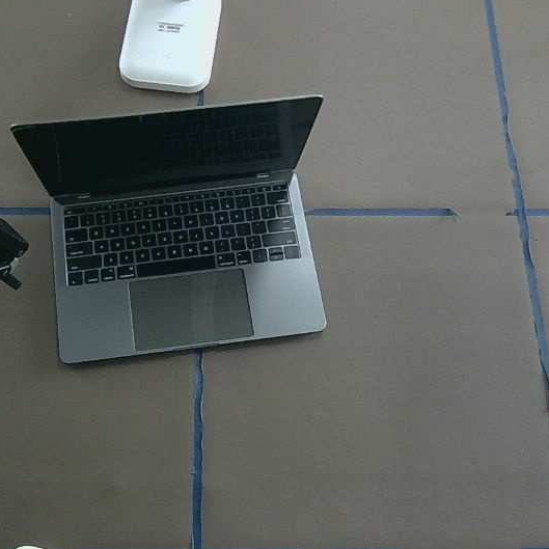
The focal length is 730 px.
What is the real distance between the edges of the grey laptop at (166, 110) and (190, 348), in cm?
30.5
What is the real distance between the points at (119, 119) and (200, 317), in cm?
27.5
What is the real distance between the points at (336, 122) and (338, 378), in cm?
34.0
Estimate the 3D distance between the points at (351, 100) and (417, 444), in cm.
45.6
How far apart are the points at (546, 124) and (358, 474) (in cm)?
52.5
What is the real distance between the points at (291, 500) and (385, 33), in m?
0.635
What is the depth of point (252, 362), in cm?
83.0
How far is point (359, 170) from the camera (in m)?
0.925
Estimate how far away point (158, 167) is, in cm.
89.8
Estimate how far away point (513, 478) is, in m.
0.788
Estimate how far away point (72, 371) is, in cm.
82.5
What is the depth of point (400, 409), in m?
0.816
